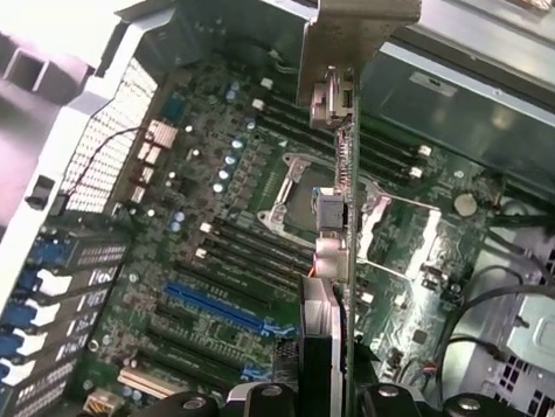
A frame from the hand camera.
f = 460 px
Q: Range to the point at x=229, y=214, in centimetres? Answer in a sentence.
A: In this image, the depth of the point at x=229, y=214 is roughly 40.5 cm.
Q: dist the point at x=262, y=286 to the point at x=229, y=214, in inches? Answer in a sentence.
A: A straight line from the point at x=262, y=286 to the point at x=229, y=214 would be 2.7 in long.
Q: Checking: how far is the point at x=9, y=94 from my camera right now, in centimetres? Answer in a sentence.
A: The estimated depth of the point at x=9, y=94 from the camera is 43.1 cm.
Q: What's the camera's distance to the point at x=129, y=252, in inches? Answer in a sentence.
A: Measured from the camera, the point at x=129, y=252 is 16.0 in away.
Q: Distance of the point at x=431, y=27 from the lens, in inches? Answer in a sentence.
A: The depth of the point at x=431, y=27 is 17.0 in.
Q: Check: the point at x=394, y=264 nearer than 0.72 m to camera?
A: yep
